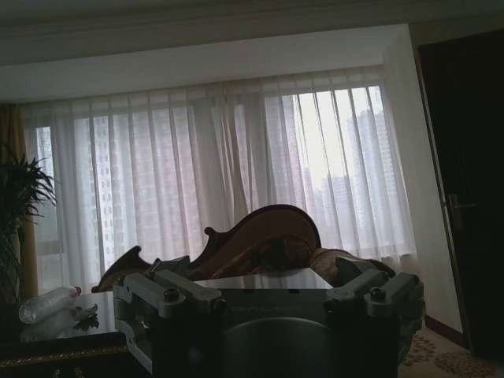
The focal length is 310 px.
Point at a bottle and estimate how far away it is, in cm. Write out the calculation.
Pixel: (48, 303)
Edges: (45, 293), (54, 313)
Size in the image = √((54 − 45)² + (313 − 293)²) = 22 px
Actual size ≈ 5.7 cm
Depth = focal length × actual size / size in the image = 310 × 5.7 / 22 = 80.3 cm
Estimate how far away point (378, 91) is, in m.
3.02
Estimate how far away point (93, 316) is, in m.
0.76
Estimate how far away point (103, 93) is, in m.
2.75
